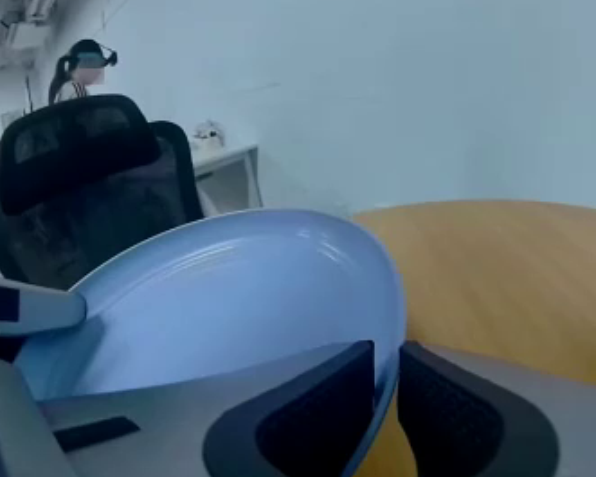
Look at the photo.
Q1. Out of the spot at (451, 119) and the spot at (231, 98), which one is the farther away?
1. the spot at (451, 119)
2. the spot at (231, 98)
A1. 2

